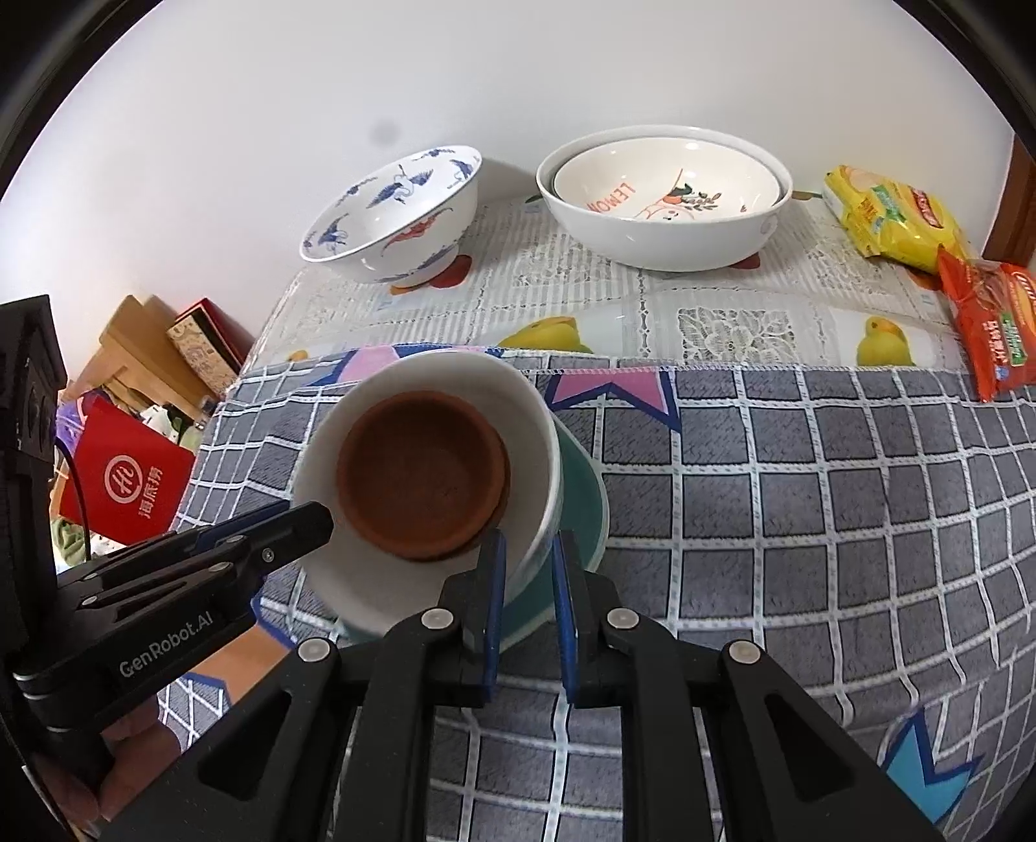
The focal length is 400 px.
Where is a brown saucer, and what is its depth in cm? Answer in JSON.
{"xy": [421, 479], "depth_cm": 16.5}
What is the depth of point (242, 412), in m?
0.322
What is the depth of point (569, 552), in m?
0.100
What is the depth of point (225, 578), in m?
0.076
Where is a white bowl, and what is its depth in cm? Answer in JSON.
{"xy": [428, 380], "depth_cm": 17.9}
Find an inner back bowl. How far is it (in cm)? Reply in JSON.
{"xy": [666, 188], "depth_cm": 29.7}
